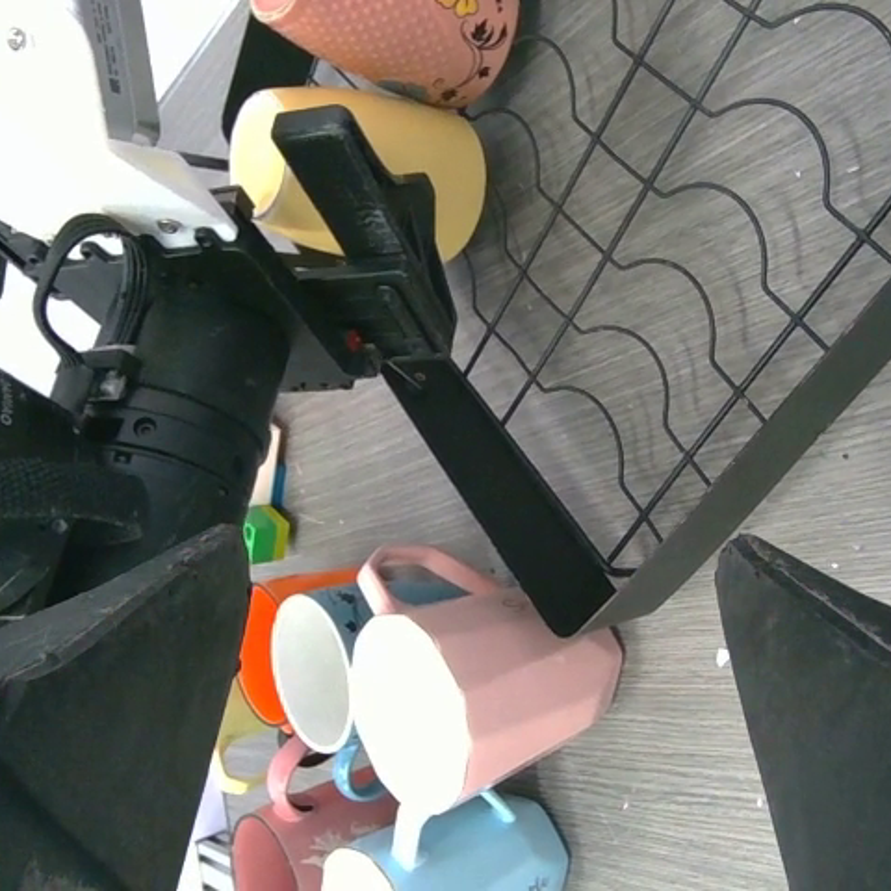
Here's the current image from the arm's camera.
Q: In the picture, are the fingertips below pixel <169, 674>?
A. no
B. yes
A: A
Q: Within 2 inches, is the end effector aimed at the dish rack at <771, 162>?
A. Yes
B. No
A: B
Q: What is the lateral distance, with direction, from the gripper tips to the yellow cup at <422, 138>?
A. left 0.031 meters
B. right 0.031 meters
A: A
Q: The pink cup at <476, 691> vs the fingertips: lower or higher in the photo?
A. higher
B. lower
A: B
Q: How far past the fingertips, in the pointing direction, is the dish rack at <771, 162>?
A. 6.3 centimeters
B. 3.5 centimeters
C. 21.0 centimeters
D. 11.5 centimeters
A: C
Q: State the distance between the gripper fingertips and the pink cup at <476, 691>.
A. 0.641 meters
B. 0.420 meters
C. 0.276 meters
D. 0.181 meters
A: D
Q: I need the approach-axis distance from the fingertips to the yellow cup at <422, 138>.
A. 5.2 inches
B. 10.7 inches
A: B
